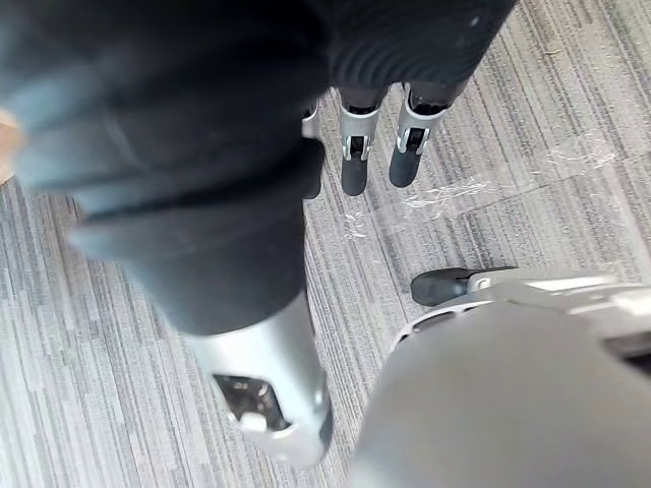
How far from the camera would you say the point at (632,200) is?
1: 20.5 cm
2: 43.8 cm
2
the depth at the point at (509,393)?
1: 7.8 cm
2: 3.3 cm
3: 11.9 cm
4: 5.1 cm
3
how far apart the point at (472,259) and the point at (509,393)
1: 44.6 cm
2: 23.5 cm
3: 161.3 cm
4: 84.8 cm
1
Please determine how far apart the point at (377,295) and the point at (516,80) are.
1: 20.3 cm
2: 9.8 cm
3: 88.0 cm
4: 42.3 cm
4
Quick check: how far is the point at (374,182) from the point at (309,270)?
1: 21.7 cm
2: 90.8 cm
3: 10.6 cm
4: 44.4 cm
1
